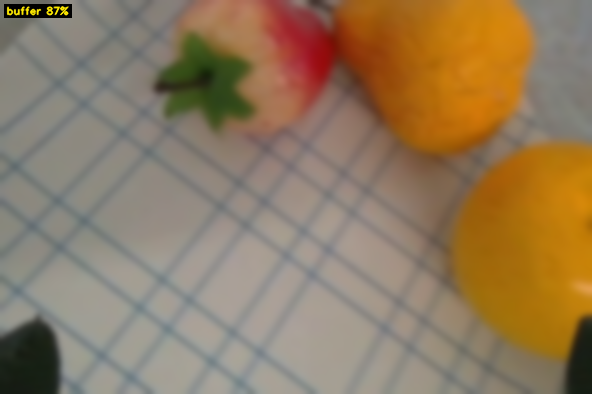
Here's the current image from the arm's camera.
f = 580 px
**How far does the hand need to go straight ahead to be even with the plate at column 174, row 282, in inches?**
3.8 inches

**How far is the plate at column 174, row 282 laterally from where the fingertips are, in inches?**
2.0 inches to the left

